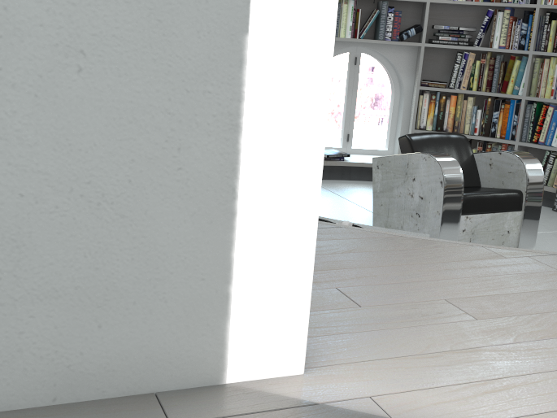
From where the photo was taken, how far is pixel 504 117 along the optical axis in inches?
251

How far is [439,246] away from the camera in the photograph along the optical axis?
7.63 feet

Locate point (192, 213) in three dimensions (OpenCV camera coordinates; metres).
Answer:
(-0.15, 0.01, 1.22)

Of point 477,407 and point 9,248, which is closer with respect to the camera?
point 9,248

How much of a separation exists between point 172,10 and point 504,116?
569cm

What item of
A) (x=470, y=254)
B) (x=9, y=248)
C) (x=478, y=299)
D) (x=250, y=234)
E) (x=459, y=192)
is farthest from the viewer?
(x=459, y=192)

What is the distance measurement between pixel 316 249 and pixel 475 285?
476 millimetres

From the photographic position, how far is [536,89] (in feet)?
20.5

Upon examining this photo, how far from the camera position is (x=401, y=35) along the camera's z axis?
6.45m

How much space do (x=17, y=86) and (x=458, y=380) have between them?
98cm

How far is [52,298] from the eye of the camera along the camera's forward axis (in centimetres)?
116

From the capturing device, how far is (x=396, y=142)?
7.08 m

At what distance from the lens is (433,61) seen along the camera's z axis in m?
6.74

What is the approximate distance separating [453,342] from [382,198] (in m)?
3.21

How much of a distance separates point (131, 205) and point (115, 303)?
6.8 inches

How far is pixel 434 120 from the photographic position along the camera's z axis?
260 inches

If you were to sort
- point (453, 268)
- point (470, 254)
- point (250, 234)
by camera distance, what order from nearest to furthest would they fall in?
point (250, 234) < point (453, 268) < point (470, 254)

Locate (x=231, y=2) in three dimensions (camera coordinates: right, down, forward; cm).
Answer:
(-8, -33, 116)

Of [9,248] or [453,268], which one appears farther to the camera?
[453,268]

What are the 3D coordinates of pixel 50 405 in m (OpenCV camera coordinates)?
(-0.39, 0.33, 1.21)

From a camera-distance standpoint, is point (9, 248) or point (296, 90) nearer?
point (9, 248)

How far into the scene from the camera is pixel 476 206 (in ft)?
14.5

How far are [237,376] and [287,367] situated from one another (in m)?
0.10
